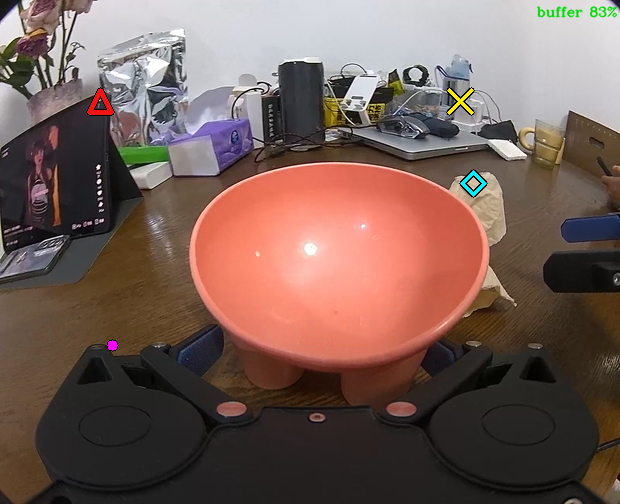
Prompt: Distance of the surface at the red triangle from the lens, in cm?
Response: ~27.2 cm.

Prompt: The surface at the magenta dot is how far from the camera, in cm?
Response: ~17.4 cm.

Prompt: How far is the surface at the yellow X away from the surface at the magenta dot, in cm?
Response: ~100.5 cm.

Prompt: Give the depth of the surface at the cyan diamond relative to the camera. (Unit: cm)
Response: ~22.8 cm.

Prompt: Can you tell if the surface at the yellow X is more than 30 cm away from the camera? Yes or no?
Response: Yes.

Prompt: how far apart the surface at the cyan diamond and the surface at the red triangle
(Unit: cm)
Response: ~46.5 cm.

